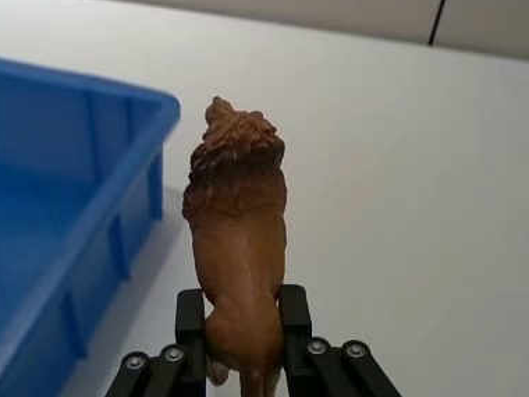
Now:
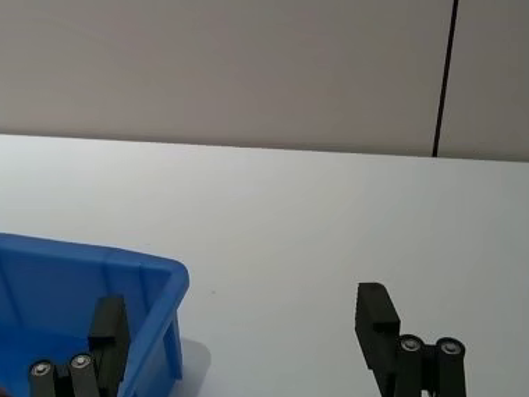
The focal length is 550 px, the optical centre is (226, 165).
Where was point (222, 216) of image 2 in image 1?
[208, 78]
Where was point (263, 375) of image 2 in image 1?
hidden
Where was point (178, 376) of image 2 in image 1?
[158, 216]
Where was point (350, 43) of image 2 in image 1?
out of view
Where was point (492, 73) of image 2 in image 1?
out of view
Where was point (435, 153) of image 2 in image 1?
[431, 42]
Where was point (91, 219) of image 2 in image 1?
[69, 69]
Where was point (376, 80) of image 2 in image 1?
out of view
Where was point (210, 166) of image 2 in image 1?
[198, 30]
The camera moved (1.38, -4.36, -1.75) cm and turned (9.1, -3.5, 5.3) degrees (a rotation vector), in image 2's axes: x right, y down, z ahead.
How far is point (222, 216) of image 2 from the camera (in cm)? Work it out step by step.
Same point in image 1: (208, 78)
Lens distortion: small
Corrected for the turn = (208, 78) rotated by (-9.1, 3.5, -5.3) degrees = (238, 166)
Parallax in y = 166 − 216 = -50 px
Pixels from centre = 166 − 165 = 1 px
Depth = (focal length × move down − pixels from centre × move ahead) / parallax = (550 × (-4.36) − 1 × (-1.75)) / (-50) = (-2398 − (-1.75)) / (-50) = -2396.25 / (-50) = 47.9 cm
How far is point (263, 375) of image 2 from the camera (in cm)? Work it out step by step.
Same point in image 1: hidden, so can't triangulate
Estimated depth ≈ 33.0 cm
